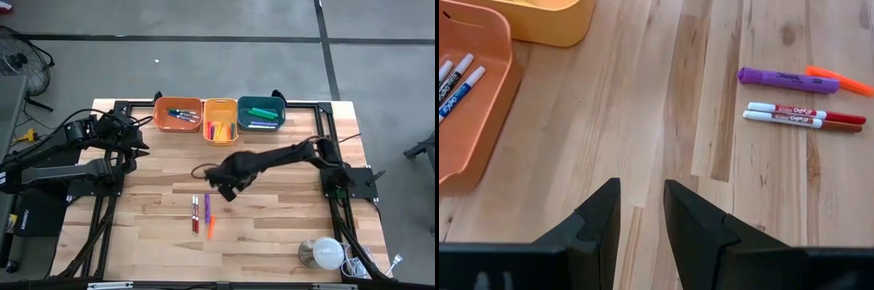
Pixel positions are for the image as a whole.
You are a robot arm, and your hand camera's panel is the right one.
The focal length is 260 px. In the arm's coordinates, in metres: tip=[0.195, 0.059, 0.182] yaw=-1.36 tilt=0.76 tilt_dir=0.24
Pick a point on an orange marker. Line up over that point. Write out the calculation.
Orange marker: pixel (843, 81)
Spot straight below the gripper: (637, 233)
Offset right in the picture ≈ 0.267 m
Offset up in the picture ≈ 0.181 m
Picture right, in the arm's axes = (cos(yaw), sin(yaw)) = (cos(-1.36), sin(-1.36)) = (0.209, -0.978)
Picture up, in the arm's axes = (-sin(yaw), cos(yaw)) = (0.978, 0.209)
Move = offset right × picture right + offset up × picture up = 0.267 × (0.209, -0.978) + 0.181 × (0.978, 0.209) = (0.233, -0.223) m
New position = tip + move = (0.195, 0.059) + (0.233, -0.223) = (0.428, -0.164) m
Length of the move = √(0.233² + (-0.223)²) = 0.323 m
Lined up already (within 0.02 m)? 0.323 ≥ 0.02, so no
